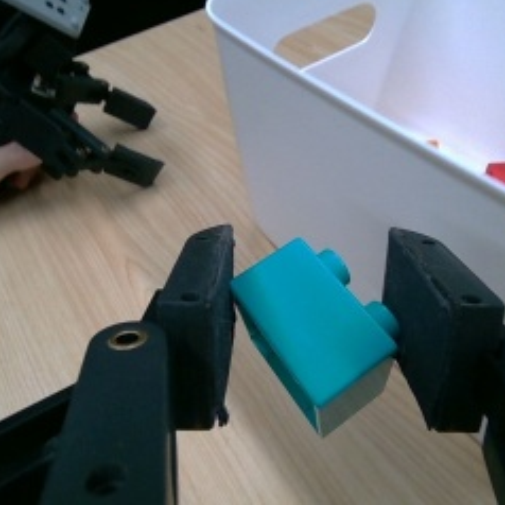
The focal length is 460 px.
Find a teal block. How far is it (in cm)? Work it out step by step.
Pixel: (312, 332)
Opposite edges: (271, 254), (373, 400)
Size in pixels = √((373 − 271)² + (400 − 254)²) = 178 px
Real size ≈ 3.9 cm
Depth = focal length × real size / size in pixels = 460 × 3.9 / 178 = 10.1 cm
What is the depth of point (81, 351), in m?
0.270
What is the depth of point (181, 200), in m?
0.348
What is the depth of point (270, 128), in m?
0.207
